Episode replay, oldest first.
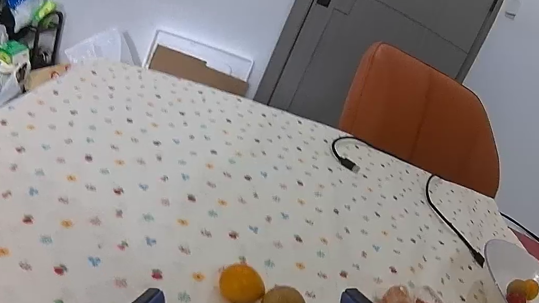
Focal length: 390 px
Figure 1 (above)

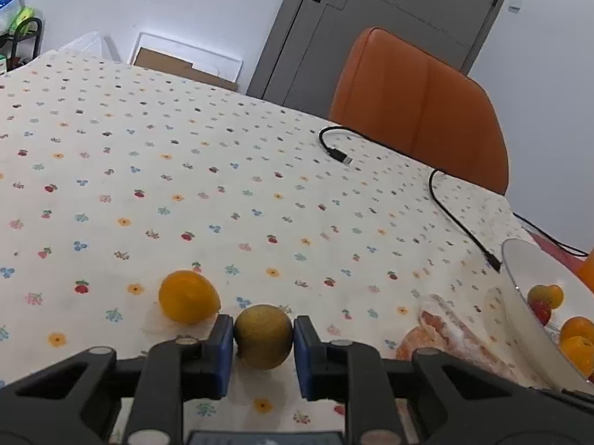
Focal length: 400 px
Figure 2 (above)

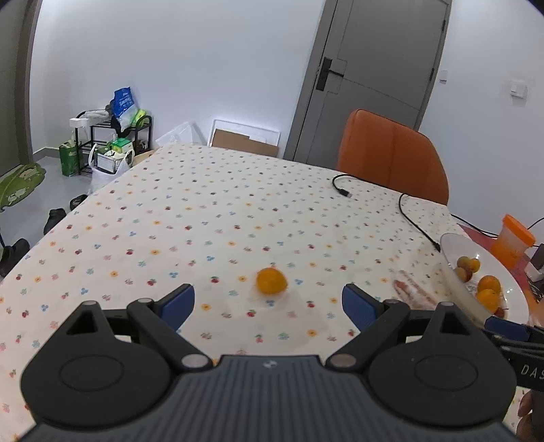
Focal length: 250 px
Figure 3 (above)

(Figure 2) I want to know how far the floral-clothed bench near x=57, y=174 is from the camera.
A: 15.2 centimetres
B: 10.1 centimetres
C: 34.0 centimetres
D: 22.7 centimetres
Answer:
D
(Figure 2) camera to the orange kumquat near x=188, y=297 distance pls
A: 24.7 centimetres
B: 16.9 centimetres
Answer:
B
